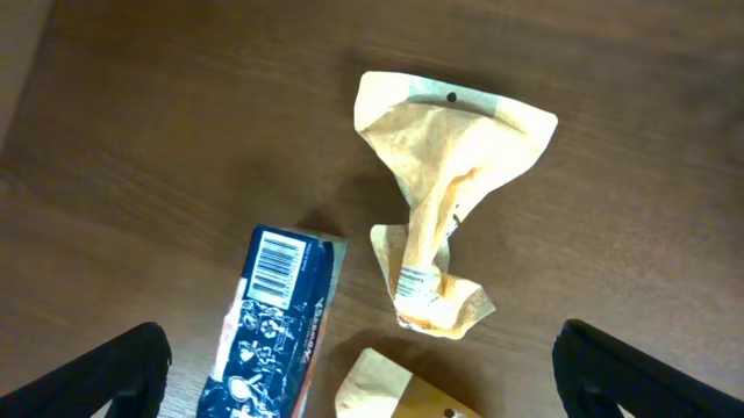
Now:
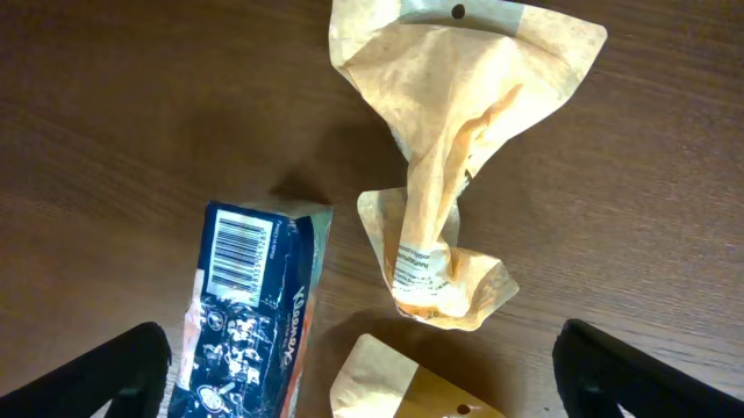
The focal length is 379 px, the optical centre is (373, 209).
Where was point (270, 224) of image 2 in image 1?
[303, 244]
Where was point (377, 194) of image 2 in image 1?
[385, 228]
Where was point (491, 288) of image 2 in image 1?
[473, 307]
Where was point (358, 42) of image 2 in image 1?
[376, 114]
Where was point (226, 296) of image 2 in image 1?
[262, 300]
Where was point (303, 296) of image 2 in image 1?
[322, 307]
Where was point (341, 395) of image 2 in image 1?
[345, 399]
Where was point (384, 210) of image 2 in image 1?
[390, 241]
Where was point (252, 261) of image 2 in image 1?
[287, 272]
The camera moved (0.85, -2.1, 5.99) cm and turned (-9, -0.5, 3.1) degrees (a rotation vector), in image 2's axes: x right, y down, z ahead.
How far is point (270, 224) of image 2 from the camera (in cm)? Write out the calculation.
Same point in image 1: (303, 244)
Lens distortion: small
Without the rotation = (303, 244) rotated by (9, 0.5, -3.1) degrees = (307, 188)
Disparity in x = 307 - 270 = 37 px
Pixels from centre = 307 - 373 = -66 px
Depth = (focal length * move right - pixels from centre * move ahead) / disparity = (379 * 0.85 - (-66) * 5.99) / 37 = (322.15 - (-395.34)) / 37 = 717.49 / 37 = 19.4 cm
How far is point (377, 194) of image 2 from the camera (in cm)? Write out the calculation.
Same point in image 1: (385, 228)
Lens distortion: small
Without the rotation = (385, 228) rotated by (9, 0.5, -3.1) degrees = (388, 168)
Disparity in y = 168 - 194 = -26 px
Pixels from centre = 168 - 209 = -41 px
Depth = (focal length * move down - pixels from centre * move ahead) / disparity = (379 * (-2.1) - (-41) * 5.99) / (-26) = (-795.9 - (-245.59)) / (-26) = -550.31 / (-26) = 21.2 cm
